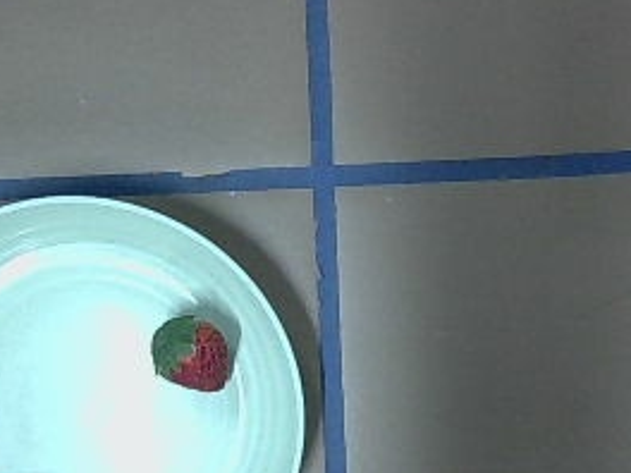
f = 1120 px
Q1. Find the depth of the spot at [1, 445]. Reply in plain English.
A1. The depth is 20.5in.

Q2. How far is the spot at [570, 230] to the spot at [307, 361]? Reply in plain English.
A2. Roughly 5.2in.

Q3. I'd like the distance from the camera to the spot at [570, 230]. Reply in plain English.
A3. Depth: 19.6in.

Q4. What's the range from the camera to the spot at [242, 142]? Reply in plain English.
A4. Around 19.8in.

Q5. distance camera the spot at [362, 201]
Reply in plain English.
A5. About 19.8in.

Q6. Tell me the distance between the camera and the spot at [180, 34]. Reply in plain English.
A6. 19.7in, roughly.

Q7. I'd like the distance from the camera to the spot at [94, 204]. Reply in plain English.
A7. The spot at [94, 204] sits about 19.3in away.

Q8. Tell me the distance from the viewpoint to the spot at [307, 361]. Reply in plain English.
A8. Maybe 20.1in.

